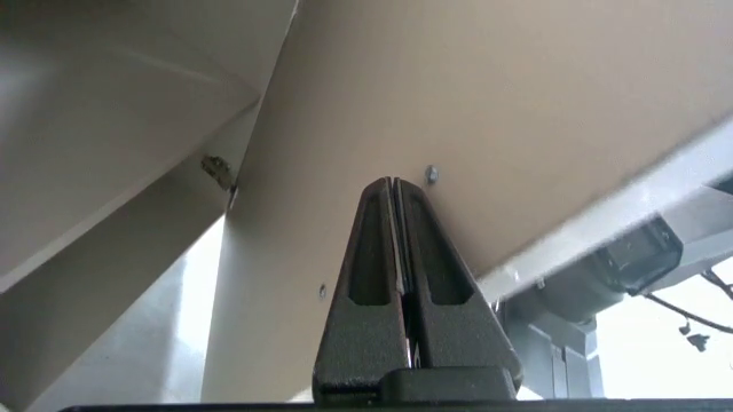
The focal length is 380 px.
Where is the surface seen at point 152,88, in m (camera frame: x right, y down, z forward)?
(-0.237, -0.135, 0.414)

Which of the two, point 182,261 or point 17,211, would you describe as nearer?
point 17,211

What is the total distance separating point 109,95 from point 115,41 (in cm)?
8.9

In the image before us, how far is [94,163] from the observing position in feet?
1.10

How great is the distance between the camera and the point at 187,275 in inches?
26.87

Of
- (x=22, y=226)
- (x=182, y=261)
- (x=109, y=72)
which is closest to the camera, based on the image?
(x=22, y=226)

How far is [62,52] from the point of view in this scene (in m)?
0.39

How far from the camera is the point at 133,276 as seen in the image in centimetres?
53.4

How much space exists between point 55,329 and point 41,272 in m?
0.08

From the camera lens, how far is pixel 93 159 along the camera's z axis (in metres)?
0.34

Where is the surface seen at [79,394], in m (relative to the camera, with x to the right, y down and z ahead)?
(-0.405, 0.262, 0.523)

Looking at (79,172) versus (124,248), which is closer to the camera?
(79,172)

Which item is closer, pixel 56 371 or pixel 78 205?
pixel 78 205

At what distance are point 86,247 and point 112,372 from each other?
0.20m

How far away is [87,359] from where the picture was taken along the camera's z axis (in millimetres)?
547

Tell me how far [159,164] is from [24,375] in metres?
0.30

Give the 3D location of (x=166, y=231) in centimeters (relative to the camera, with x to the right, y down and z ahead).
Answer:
(-31.2, 3.4, 58.3)

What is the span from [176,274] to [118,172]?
38.2 centimetres

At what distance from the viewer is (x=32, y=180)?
0.30 metres

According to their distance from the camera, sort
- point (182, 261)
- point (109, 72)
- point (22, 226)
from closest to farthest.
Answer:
point (22, 226), point (109, 72), point (182, 261)

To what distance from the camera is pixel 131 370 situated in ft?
1.87

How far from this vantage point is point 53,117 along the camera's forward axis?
13.49 inches
